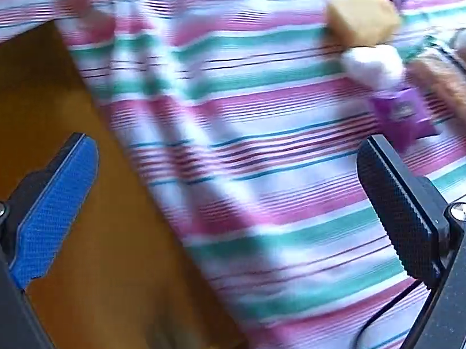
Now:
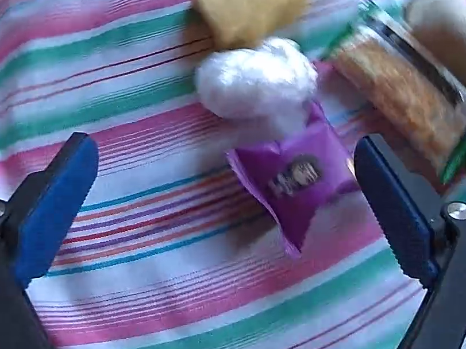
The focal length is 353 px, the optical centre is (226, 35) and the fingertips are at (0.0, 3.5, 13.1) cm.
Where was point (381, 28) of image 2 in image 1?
[438, 48]
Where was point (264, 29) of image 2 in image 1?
[376, 40]
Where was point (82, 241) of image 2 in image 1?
[266, 154]
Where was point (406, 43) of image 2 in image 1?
[453, 58]
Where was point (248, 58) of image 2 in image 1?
[373, 50]
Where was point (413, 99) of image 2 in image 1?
[458, 88]
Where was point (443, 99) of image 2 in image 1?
out of view
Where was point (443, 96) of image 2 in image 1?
out of view
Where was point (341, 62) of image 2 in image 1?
[416, 65]
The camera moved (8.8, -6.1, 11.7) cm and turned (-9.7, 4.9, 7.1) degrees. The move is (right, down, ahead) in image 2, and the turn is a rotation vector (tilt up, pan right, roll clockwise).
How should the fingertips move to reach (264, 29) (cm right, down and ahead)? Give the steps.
Same point in image 1: (376, 40)
Lens distortion: too large to triangulate
Estimated depth ≈ 19.2 cm
Right of the camera = (x - centre x) · depth / focal length = (264 - 226) · 19.2 / 353 = 2.1 cm
Down from the camera = (y - centre y) · depth / focal length = (29 - 35) · 19.2 / 353 = -0.3 cm
Offset = (right, down, depth) - fingertips = (2.1, -0.3, 19.2) - (0.0, 3.5, 13.1) = (2.1, -3.8, 6.1) cm
Would closing now pinch that exact spot? no
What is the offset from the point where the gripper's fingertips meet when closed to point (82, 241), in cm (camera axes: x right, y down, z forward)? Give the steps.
Same point in image 1: (266, 154)
Lens distortion: too large to triangulate
Estimated depth ≈ 14.3 cm
Right of the camera ≈ -7.1 cm
Down from the camera ≈ 10.2 cm
Offset = (right, down, depth) - fingertips = (-7.1, 10.2, 14.3) - (0.0, 3.5, 13.1) = (-7.1, 6.7, 1.2) cm
Would closing now pinch that exact spot? no
